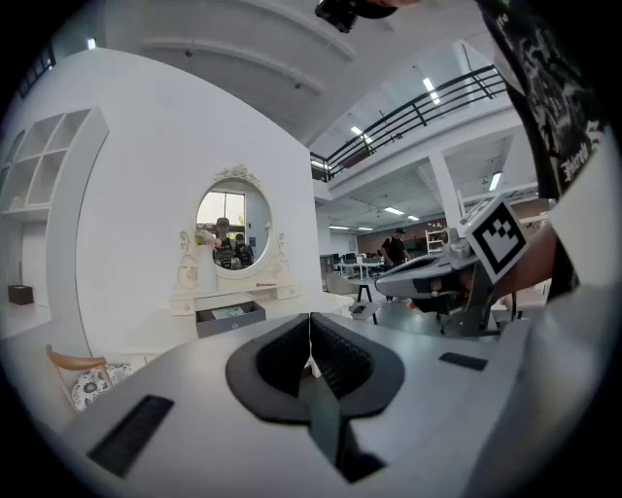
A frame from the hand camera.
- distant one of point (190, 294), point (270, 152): point (270, 152)
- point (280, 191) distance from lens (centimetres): 101.5
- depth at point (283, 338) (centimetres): 7.7
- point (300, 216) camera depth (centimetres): 111.8
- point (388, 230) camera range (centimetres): 521.0
